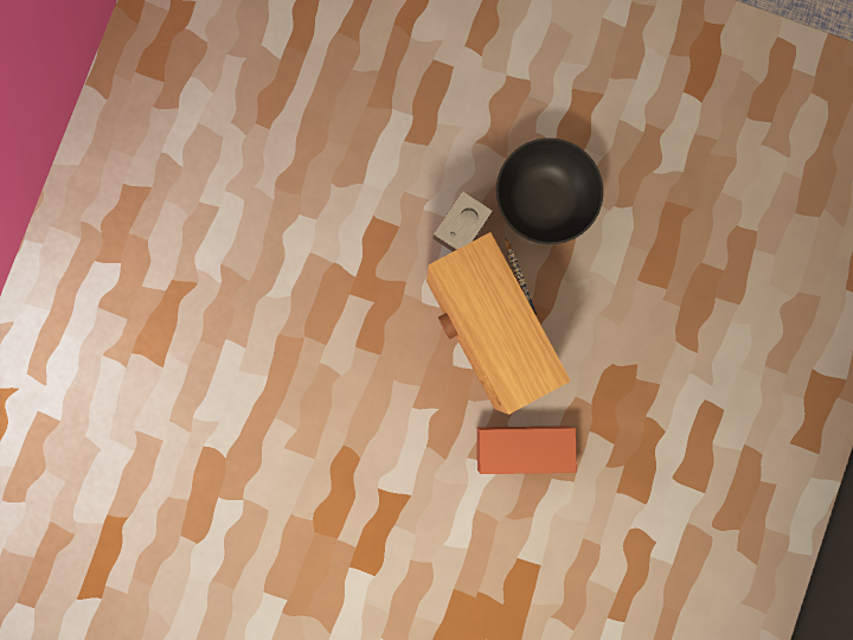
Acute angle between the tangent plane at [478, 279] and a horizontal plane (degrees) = 0
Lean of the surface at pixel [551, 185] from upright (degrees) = 88
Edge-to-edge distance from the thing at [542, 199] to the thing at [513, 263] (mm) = 23
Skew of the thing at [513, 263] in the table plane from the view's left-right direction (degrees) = 71
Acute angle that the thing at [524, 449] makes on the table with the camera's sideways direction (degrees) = 1
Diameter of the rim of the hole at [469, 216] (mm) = 23
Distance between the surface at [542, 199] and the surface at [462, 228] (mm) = 119
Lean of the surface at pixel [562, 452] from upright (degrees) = 90
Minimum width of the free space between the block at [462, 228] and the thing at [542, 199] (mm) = 10
